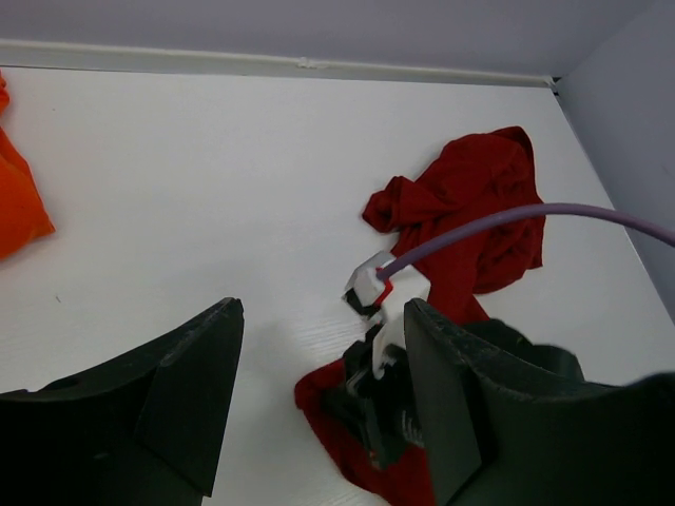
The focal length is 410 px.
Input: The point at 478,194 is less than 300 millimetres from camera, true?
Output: no
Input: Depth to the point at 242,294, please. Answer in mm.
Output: About 408 millimetres.
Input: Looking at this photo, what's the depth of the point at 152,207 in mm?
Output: Estimated at 406 millimetres.
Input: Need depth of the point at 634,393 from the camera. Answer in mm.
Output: The point at 634,393 sits about 39 millimetres away.
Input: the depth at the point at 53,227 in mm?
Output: Roughly 356 millimetres.
